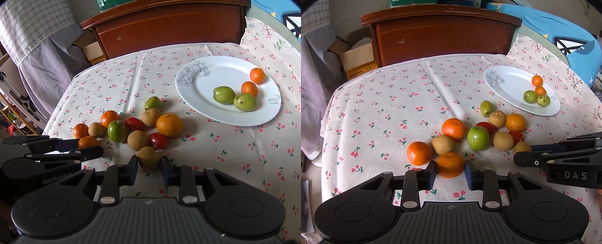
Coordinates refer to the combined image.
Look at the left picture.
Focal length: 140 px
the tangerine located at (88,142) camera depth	19.1 centimetres
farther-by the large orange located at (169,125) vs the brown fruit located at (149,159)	3.6 centimetres
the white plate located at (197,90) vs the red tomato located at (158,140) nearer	The red tomato
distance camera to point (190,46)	34.0 centimetres
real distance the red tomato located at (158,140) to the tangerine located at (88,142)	10.2 centimetres
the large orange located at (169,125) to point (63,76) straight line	55.5 centimetres
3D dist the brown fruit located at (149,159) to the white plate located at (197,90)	15.4 centimetres
